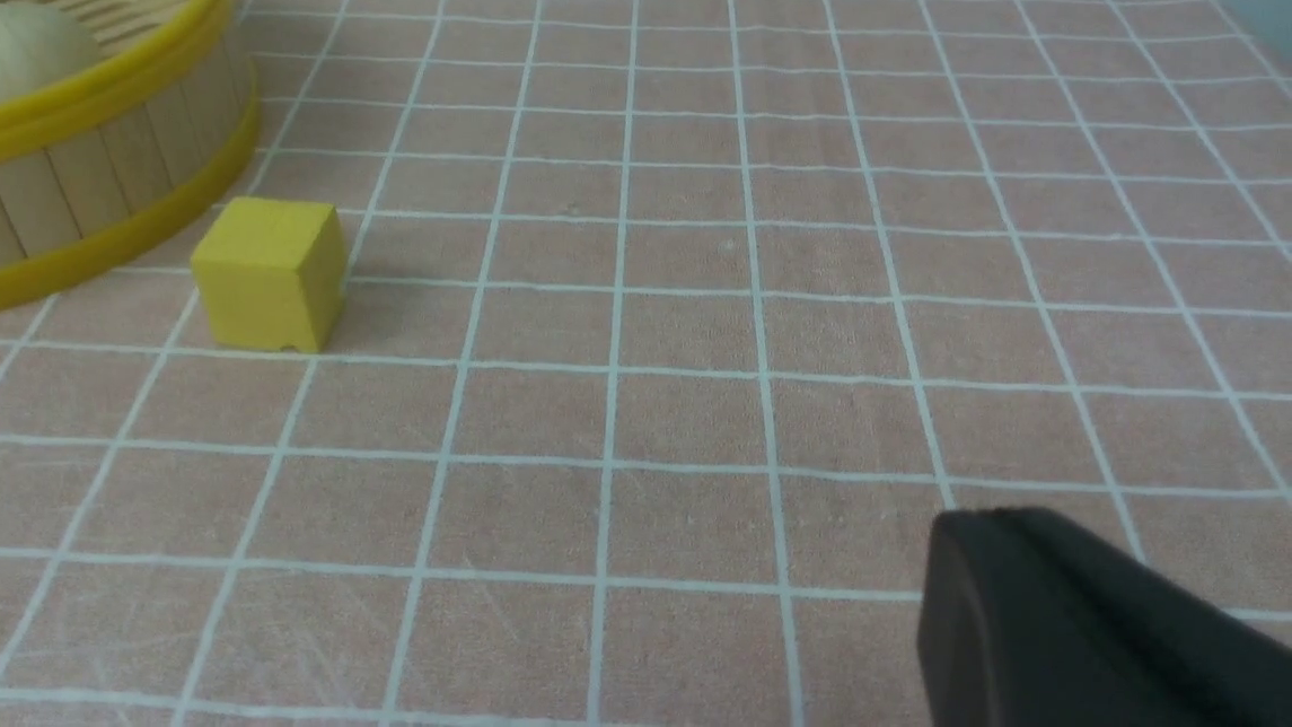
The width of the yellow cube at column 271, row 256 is 4.8 centimetres.
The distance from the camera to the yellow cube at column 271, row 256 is 31.7 centimetres.
